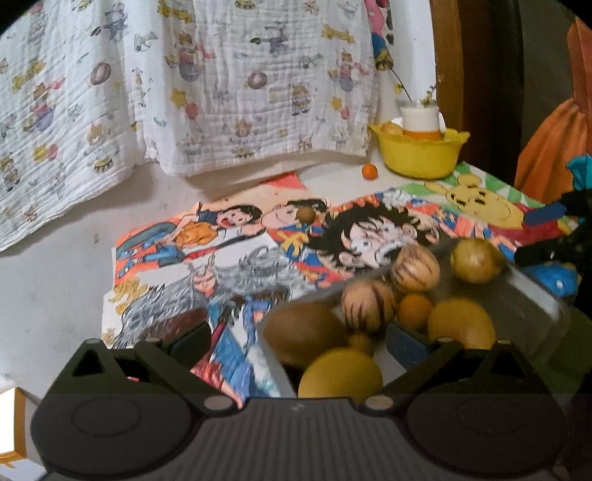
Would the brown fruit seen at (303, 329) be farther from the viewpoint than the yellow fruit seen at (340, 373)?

Yes

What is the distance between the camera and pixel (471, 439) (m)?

0.038 m

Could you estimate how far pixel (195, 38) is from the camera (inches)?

12.1 in

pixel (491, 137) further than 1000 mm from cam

No

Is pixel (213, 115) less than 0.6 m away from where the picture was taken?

Yes

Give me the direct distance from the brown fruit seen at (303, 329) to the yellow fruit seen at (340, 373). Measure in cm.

5.3 cm

